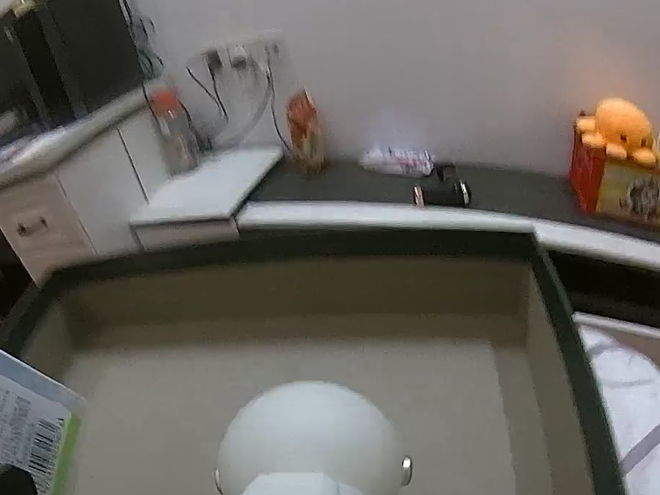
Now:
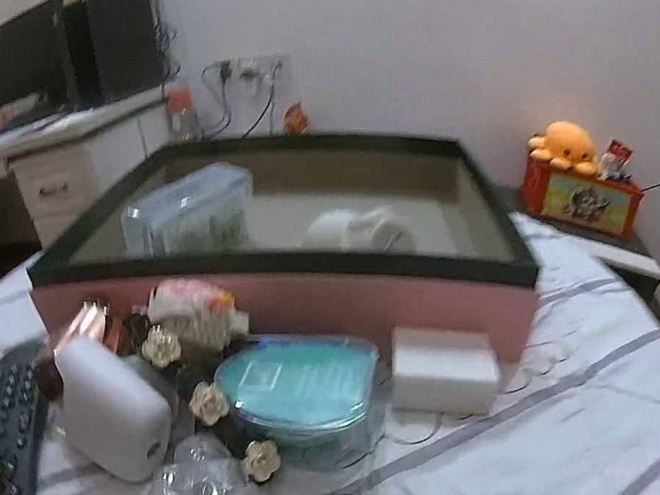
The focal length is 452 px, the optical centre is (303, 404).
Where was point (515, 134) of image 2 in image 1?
[559, 111]
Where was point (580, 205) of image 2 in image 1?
[639, 201]
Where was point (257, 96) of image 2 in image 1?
[253, 88]
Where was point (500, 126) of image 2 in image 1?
[540, 104]
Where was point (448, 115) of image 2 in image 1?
[478, 94]
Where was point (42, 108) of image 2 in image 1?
[22, 126]
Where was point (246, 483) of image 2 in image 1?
out of view
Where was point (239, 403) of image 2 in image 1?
out of view
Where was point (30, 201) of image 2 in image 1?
[12, 238]
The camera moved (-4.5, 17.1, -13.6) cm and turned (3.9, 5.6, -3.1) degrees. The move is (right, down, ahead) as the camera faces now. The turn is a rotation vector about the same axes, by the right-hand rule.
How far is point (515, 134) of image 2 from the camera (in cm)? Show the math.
Same point in image 1: (559, 111)
Lens distortion: too large to triangulate
Depth ≈ 106.0 cm
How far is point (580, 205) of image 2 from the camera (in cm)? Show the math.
Same point in image 1: (639, 201)
Lens distortion: too large to triangulate
Depth ≈ 96.6 cm
